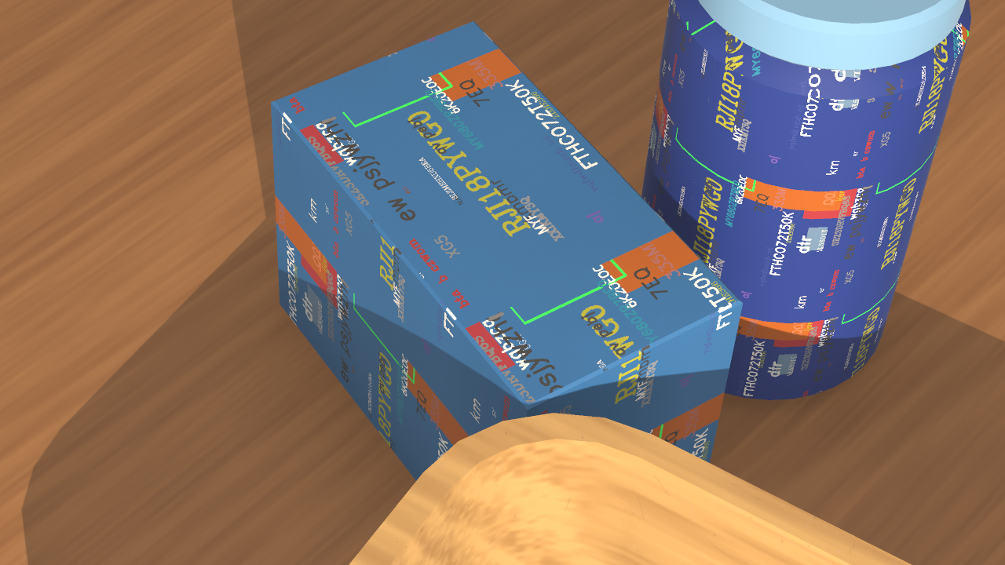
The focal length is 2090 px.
Which one is farther, camera-wise: the box located at (485,259) or the spot at pixel (634,36)? Use a full sentence.

Between the box located at (485,259) and the spot at pixel (634,36), the one lying at greater depth is the spot at pixel (634,36).

Depth reading at the spot at pixel (926,195)? Use a full sentence.

The distance between the lens and the spot at pixel (926,195) is 25.9 inches.

Is the spot at pixel (959,211) in front of the spot at pixel (691,374), as seen from the camera? (Y/N)

N

Give me the depth of the spot at pixel (369,399). Use a full sentence.

From the viewpoint of this photo, the spot at pixel (369,399) is 22.8 inches away.

Identify whichever of the spot at pixel (854,472) and the spot at pixel (542,435) lies farther from the camera. Use a full sentence.

In terms of distance to the camera, between the spot at pixel (854,472) and the spot at pixel (542,435) the larger belongs to the spot at pixel (854,472).

